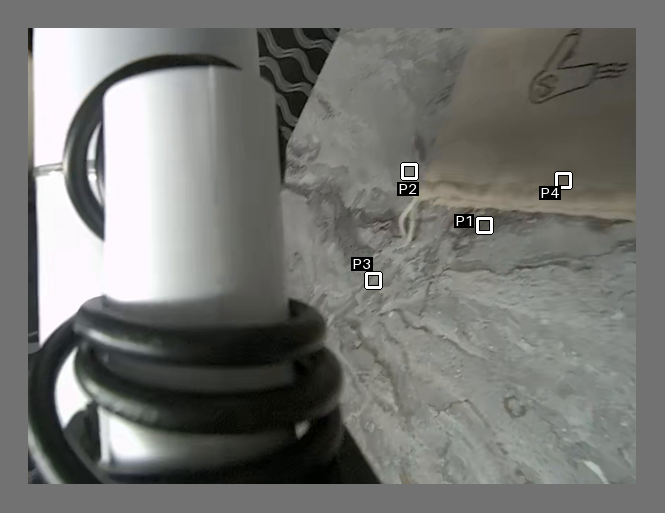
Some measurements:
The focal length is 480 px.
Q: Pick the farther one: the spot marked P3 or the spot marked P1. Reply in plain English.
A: The spot marked P3 sits farther back.
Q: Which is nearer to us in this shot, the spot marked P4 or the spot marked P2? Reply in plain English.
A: The spot marked P4 is closer.
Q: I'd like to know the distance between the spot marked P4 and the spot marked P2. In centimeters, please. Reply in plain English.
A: roughly 17.2 cm
